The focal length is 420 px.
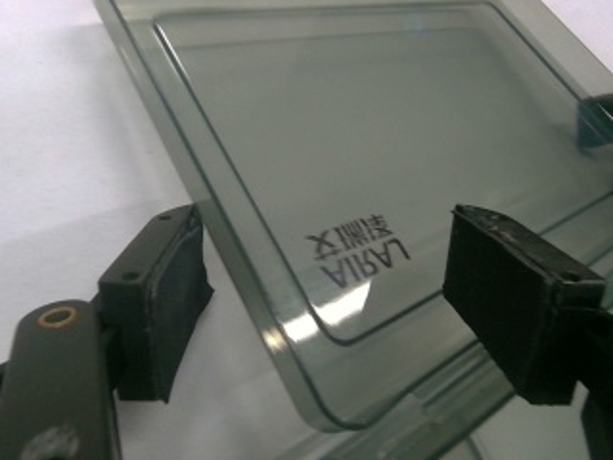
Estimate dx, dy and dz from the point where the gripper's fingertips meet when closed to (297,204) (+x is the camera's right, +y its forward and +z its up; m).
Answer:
(-0.006, 0.005, 0.009)

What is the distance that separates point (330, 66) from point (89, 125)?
0.301 ft

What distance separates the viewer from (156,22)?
0.422ft

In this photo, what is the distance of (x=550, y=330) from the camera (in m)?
0.07

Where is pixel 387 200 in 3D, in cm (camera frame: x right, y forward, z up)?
(2.6, 13.7, 1.0)

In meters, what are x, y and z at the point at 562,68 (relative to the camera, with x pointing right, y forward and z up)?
(0.146, 0.245, 0.093)

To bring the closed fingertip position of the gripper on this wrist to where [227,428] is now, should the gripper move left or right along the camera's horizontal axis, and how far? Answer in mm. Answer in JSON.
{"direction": "left", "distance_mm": 22}

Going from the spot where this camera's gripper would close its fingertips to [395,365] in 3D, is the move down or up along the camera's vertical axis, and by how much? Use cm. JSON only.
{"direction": "down", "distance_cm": 3.1}

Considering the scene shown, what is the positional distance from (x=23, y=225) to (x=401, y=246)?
0.10 m

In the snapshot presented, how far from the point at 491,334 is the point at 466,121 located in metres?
0.13

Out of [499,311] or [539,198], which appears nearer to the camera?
[499,311]

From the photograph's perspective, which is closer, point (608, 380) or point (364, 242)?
point (608, 380)

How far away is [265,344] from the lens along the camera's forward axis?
0.10m

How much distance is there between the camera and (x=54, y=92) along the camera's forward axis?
0.11 metres

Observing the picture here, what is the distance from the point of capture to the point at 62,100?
11.2 cm

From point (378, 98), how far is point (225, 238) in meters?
0.10

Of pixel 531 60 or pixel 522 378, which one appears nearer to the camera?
pixel 522 378

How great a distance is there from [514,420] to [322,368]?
58 mm

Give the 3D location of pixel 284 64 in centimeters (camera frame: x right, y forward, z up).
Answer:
(-0.8, 14.7, 5.9)

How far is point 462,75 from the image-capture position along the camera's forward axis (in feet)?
0.65

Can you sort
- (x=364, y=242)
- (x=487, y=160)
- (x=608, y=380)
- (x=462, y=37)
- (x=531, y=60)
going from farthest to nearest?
(x=531, y=60), (x=462, y=37), (x=487, y=160), (x=364, y=242), (x=608, y=380)

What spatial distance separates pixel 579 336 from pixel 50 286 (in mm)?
104

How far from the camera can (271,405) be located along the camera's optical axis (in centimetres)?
10.1

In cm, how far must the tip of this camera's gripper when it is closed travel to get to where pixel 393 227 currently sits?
3.1

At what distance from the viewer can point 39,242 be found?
95mm

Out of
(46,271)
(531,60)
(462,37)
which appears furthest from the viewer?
(531,60)

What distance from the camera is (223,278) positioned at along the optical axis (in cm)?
9.7
